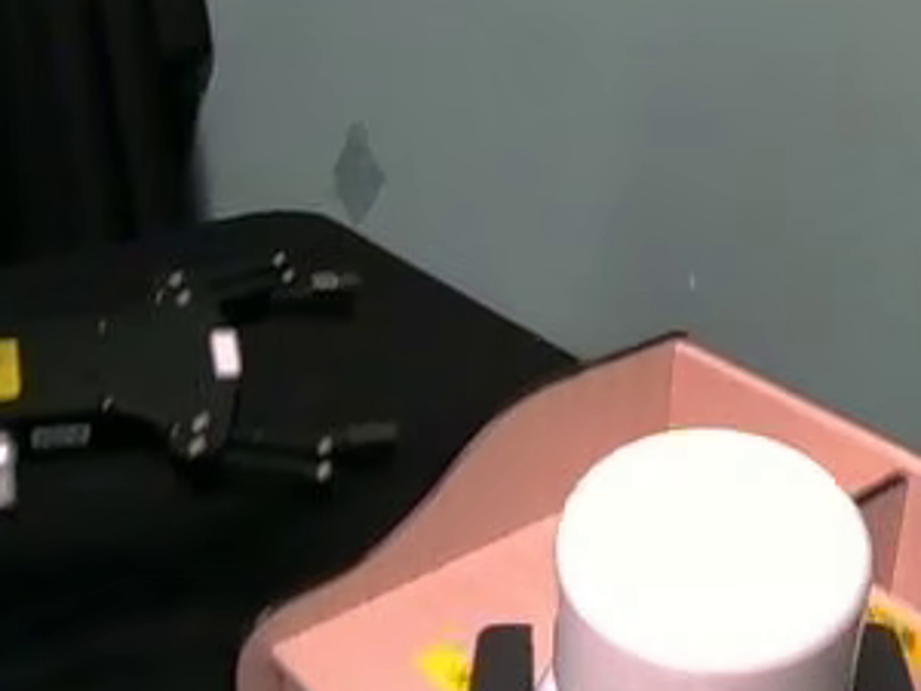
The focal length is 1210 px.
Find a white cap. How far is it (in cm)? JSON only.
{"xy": [710, 548], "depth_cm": 12.7}
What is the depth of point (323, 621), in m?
0.382
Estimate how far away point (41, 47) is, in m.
0.939
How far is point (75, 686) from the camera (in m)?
0.463
